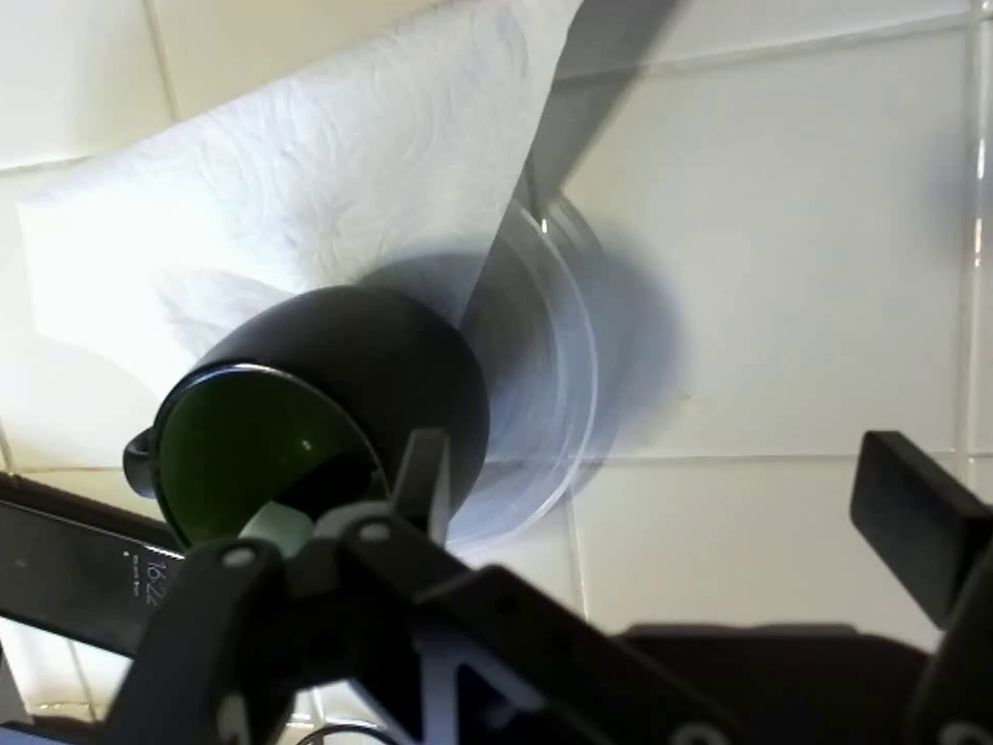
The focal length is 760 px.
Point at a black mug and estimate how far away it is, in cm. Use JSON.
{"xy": [342, 370], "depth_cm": 23.1}
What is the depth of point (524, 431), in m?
0.327
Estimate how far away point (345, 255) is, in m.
0.304
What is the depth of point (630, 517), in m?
0.328
